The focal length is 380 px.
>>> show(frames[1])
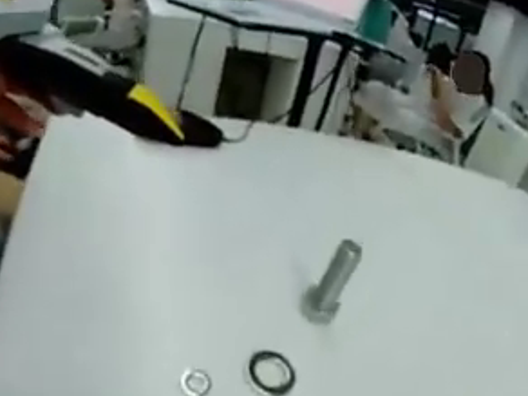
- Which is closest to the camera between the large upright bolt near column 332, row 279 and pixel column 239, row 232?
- the large upright bolt near column 332, row 279
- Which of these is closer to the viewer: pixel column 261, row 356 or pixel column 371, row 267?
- Pixel column 261, row 356 is closer to the camera.
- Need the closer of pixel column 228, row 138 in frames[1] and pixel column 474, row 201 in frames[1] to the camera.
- Pixel column 228, row 138 in frames[1], I think.
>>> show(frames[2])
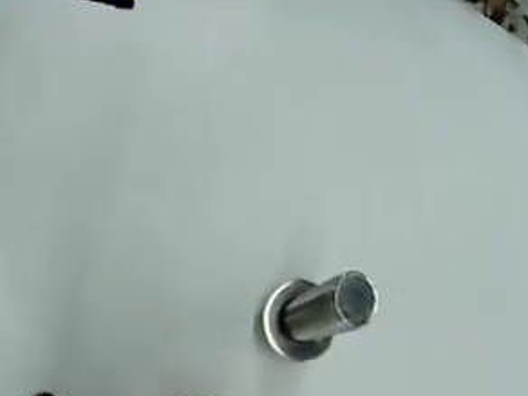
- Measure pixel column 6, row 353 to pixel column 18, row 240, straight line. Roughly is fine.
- Approximately 6 centimeters.
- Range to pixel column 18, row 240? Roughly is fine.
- Roughly 16 centimeters.
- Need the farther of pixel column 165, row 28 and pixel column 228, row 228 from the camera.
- Pixel column 165, row 28 lies farther out.
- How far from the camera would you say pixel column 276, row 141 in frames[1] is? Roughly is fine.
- Depth: 57 centimeters.
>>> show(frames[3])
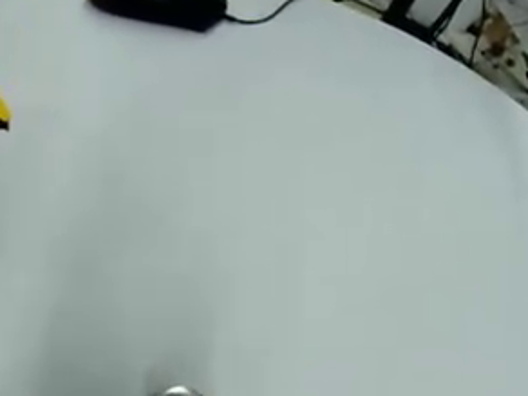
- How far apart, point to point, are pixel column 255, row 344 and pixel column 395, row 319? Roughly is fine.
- Somewhere around 9 centimeters.
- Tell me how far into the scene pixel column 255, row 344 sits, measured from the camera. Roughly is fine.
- Estimated at 19 centimeters.
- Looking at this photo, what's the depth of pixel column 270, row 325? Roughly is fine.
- About 20 centimeters.
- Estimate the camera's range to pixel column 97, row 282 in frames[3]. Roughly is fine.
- Its depth is about 18 centimeters.
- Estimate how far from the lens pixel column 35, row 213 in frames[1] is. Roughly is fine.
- Maybe 30 centimeters.
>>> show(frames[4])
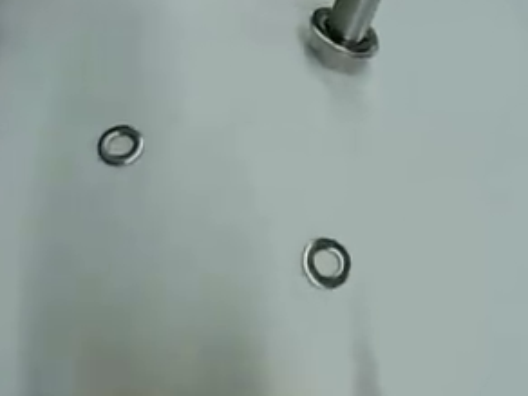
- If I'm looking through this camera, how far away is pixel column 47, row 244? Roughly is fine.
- Estimated at 13 centimeters.
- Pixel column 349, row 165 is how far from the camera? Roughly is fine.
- Approximately 16 centimeters.
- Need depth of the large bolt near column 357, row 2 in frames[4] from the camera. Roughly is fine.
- About 16 centimeters.
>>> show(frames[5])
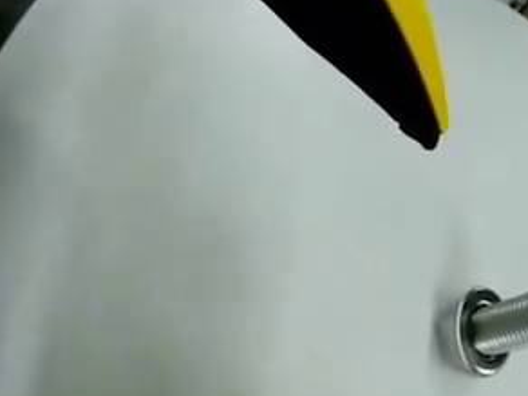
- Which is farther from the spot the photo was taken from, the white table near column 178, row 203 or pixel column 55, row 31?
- Pixel column 55, row 31.
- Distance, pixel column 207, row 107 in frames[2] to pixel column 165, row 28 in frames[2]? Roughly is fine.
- Best guess: 8 centimeters.
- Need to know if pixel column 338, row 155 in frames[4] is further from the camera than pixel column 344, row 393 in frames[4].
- Yes.
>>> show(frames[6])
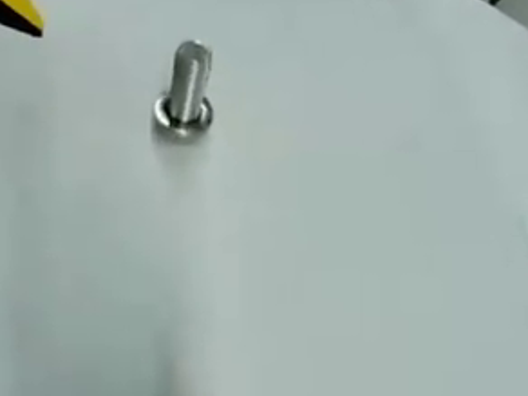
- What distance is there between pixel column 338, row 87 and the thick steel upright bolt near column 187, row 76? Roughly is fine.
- 16 centimeters
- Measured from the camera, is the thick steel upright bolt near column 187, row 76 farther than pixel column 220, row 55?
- No.
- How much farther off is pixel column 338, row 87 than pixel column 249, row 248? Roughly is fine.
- Pixel column 338, row 87 is 9 centimeters farther back.
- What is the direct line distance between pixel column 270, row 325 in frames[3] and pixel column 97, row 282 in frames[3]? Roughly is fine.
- Approximately 9 centimeters.
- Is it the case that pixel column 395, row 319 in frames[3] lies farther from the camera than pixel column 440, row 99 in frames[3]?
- No.
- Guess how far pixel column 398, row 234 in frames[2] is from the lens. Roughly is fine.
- About 21 centimeters.
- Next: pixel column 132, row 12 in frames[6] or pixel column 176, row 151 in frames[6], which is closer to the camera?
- Pixel column 176, row 151 in frames[6] is in front.
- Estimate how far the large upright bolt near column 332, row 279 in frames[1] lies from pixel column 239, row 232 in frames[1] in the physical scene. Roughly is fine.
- Around 11 centimeters, point to point.
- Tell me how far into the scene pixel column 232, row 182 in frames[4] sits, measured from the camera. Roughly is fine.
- About 15 centimeters from the camera.
